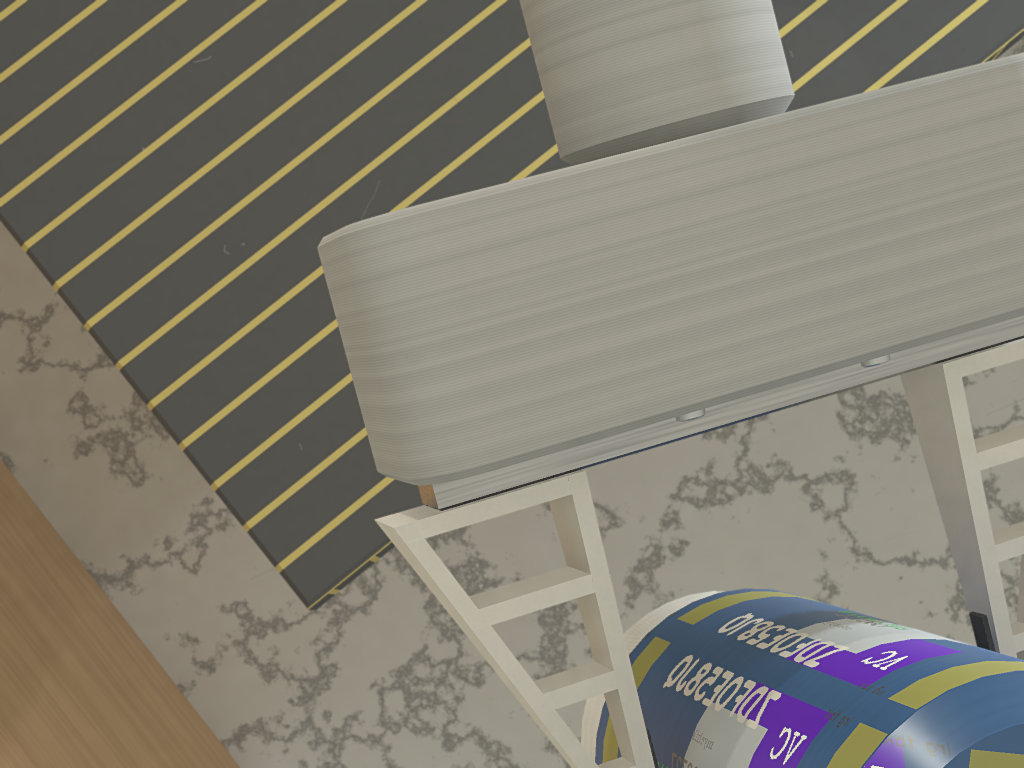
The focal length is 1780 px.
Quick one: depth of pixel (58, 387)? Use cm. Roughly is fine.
142
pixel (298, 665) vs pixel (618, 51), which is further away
pixel (298, 665)
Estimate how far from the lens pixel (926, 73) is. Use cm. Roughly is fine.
63
